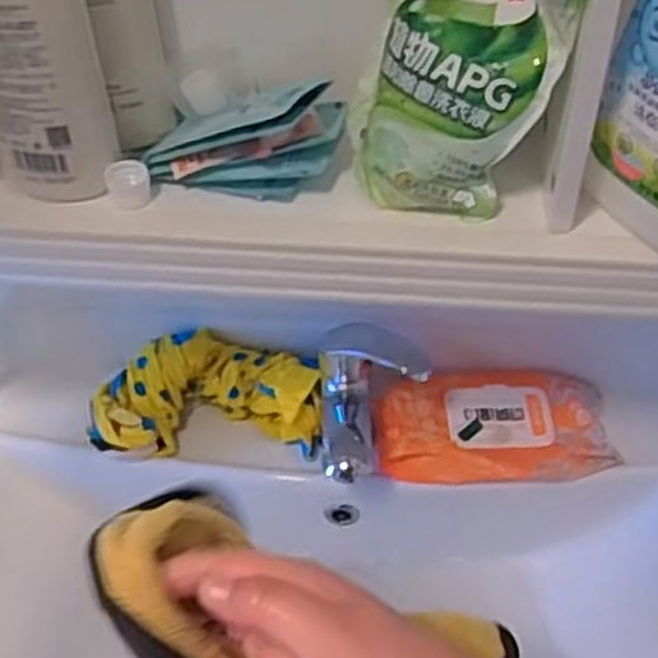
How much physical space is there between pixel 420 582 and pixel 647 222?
47.6 cm

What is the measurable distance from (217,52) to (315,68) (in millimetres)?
72

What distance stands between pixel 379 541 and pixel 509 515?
130 millimetres

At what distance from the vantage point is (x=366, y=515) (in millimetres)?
885

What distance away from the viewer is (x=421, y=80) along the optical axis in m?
0.528

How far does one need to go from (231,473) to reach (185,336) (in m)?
0.133

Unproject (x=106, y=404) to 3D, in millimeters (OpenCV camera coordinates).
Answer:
(-189, 66, 808)

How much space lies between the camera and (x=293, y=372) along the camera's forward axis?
807 millimetres

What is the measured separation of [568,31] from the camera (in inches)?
18.57

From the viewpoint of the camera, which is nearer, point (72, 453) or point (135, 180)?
point (135, 180)

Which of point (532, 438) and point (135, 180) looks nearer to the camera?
point (135, 180)

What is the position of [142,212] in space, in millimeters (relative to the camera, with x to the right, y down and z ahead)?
(-120, -77, 609)

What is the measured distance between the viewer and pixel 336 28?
635mm

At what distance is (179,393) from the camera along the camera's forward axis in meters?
0.833

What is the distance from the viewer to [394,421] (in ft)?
2.681

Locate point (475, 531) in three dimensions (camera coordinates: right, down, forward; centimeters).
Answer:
(14.5, 19.9, 86.8)

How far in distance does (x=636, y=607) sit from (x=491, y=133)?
0.506 meters

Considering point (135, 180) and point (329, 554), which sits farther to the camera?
point (329, 554)

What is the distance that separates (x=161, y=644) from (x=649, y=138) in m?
0.374

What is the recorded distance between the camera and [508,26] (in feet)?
1.643

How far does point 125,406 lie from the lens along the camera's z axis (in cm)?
81.4
